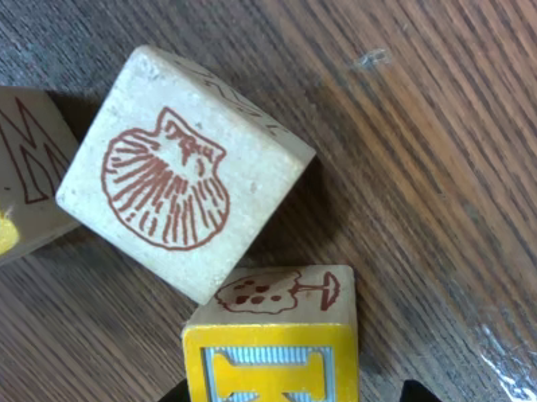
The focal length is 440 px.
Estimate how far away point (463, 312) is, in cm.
10.0
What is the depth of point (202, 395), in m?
0.077
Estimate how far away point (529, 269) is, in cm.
9.6
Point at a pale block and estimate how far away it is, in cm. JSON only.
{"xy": [190, 163], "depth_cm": 6.6}
